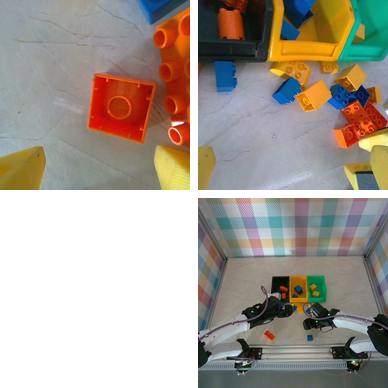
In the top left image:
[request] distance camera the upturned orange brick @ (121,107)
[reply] 8.2 cm.
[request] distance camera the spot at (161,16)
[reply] 7.8 cm.
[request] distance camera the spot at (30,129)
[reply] 13.1 cm.
